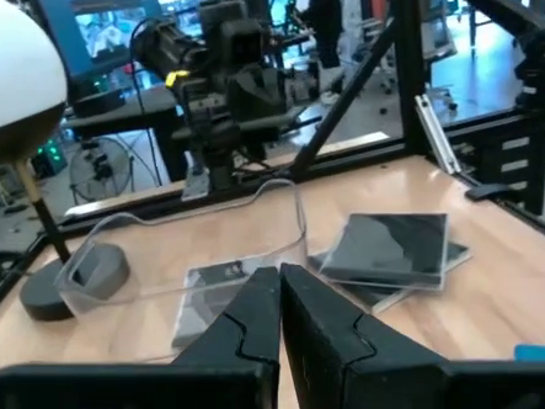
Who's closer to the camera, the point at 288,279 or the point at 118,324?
The closer one is the point at 288,279.
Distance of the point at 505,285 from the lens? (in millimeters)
About 410 mm.
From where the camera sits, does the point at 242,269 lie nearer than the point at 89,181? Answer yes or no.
yes
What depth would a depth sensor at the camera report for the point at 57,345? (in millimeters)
I'd say 451 mm.
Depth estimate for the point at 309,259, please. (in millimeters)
Looks like 513 mm.
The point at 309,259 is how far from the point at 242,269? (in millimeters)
Close to 86 mm.
